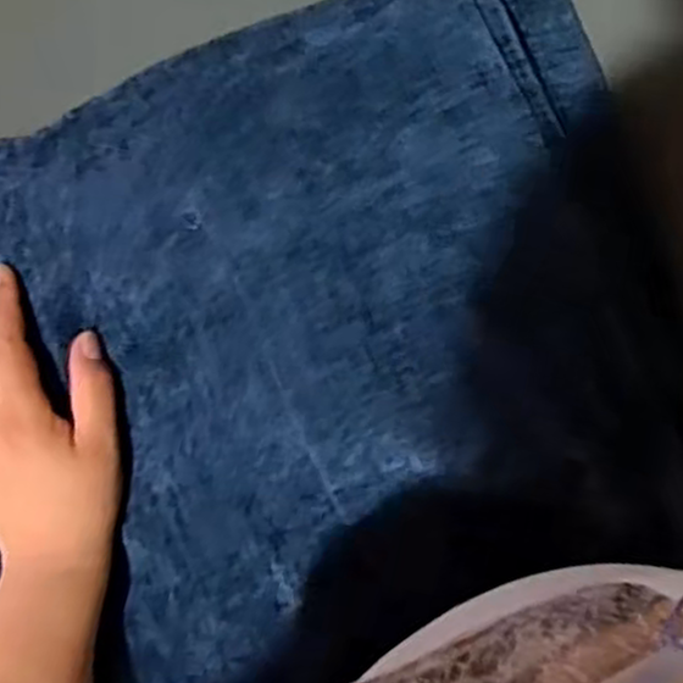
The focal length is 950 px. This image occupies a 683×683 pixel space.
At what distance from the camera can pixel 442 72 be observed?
483 mm

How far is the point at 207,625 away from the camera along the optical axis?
544mm

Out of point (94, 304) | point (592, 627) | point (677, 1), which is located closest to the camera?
point (592, 627)

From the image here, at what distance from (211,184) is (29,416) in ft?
0.516

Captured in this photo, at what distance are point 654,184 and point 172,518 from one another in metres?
0.315

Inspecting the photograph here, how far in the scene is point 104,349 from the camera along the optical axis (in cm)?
54.5

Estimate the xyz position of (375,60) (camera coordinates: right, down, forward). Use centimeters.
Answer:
(1.7, -14.5, 48.5)

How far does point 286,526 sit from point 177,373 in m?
0.102

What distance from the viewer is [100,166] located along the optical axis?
0.511 meters

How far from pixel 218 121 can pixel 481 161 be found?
137 millimetres

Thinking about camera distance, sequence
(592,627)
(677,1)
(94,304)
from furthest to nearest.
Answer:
(94,304), (677,1), (592,627)

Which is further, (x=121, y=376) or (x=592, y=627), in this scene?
(x=121, y=376)

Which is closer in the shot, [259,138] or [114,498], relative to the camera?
[259,138]

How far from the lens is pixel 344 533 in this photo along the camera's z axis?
1.716 feet

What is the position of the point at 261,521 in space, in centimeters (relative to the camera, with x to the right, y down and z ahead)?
(-4.2, 9.7, 52.9)

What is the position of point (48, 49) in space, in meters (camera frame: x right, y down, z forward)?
(-0.223, -0.224, 0.742)

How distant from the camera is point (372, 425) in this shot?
50.1 cm

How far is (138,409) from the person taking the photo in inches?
21.65

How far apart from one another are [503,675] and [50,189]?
351mm

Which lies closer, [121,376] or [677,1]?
[677,1]

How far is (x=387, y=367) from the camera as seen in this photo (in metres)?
0.500

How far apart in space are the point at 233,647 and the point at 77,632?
0.272 ft

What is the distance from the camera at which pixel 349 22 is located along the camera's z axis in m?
0.477
